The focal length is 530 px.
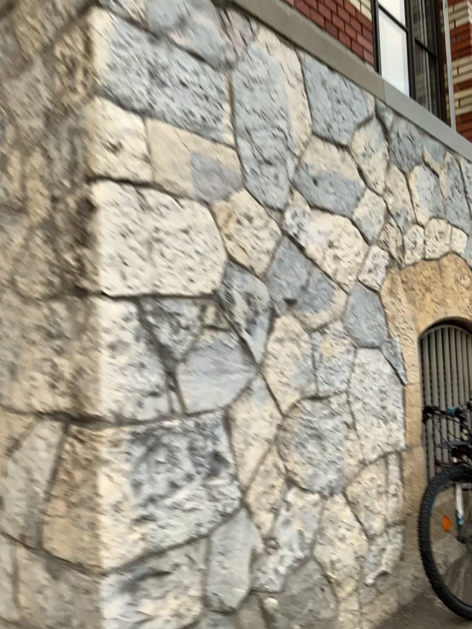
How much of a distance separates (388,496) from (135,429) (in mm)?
1645

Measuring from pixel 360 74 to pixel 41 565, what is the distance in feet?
9.01

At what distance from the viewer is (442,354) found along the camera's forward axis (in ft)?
11.1

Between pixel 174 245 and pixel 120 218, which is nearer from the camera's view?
pixel 120 218

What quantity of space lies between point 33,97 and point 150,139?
0.53 metres

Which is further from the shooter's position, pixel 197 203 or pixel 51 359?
pixel 197 203

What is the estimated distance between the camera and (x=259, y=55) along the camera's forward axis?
2.21 metres

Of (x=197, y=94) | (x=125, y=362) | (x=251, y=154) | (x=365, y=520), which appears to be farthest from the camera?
(x=365, y=520)

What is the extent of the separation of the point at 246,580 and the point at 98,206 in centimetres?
142

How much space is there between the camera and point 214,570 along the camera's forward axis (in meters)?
1.84

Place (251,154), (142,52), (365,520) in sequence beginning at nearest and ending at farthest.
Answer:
1. (142,52)
2. (251,154)
3. (365,520)

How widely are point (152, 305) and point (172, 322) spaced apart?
0.32 ft

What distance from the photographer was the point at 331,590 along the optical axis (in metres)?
2.33

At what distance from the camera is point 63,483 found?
160 centimetres

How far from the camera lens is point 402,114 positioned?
318cm

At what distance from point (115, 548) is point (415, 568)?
80.2 inches

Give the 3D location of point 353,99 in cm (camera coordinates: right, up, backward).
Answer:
(61, 112, -276)

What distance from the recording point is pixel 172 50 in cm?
187

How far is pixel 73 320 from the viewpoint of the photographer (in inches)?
64.5

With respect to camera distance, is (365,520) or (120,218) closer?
(120,218)

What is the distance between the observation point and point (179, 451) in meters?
1.75

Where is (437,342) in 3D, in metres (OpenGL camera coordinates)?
(1.28, -0.18, -3.38)

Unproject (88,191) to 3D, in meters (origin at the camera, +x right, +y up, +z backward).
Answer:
(-0.45, 0.38, -1.62)
